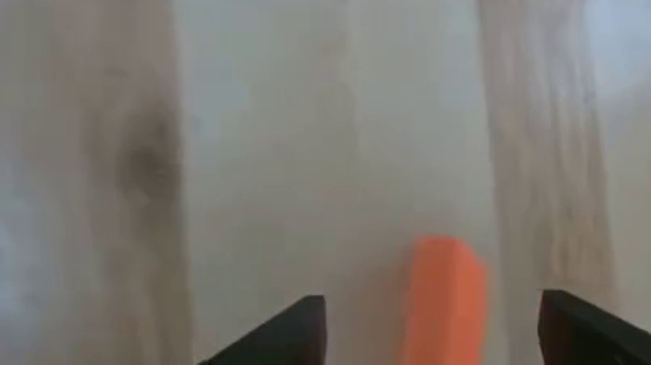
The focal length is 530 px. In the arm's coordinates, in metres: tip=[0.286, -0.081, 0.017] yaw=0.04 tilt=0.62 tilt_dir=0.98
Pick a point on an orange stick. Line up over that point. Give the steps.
Orange stick: pixel (447, 352)
Going straight down, the gripper lands at: (381, 312)
Gap right in the picture ~ 0.016 m
Gap up in the picture ~ -0.011 m
Picture right, in the arm's axes = (cos(yaw), sin(yaw)) = (cos(0.04), sin(0.04)) = (0.999, 0.040)
Picture up, in the arm's axes = (-sin(yaw), cos(yaw)) = (-0.040, 0.999)
Move = gap right * picture right + gap up * picture up = 0.016 * (0.999, 0.040) + (-0.011) * (-0.040, 0.999) = (0.016, -0.010) m
Goal = tip + move = (0.286, -0.081) + (0.016, -0.010) = (0.302, -0.091) m
Distance to move = sqrt(0.016**2 + (-0.010)**2) = 0.019 m
Lined up before the move (within 0.02 m)? 0.019 < 0.02, so yes
